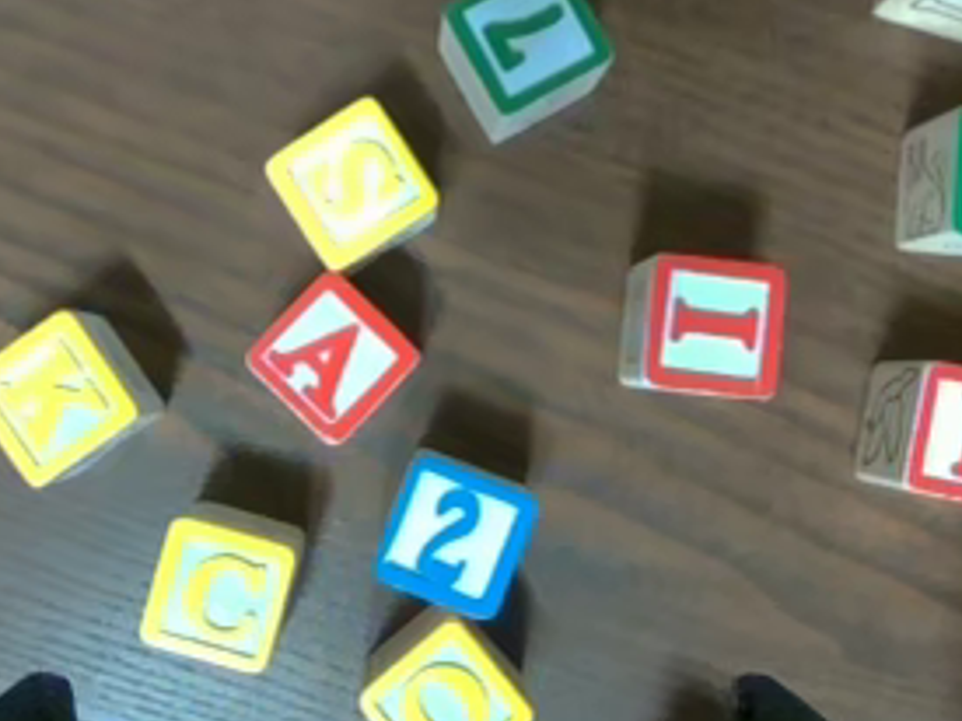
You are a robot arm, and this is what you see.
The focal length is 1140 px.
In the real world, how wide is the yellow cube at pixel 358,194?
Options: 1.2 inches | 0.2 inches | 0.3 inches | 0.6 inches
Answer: 1.2 inches
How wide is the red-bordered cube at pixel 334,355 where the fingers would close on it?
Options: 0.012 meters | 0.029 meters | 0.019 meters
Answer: 0.029 meters
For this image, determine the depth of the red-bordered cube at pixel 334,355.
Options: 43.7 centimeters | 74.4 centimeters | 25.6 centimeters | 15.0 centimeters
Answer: 25.6 centimeters
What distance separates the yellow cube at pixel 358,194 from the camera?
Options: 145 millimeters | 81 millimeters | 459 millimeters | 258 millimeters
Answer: 258 millimeters
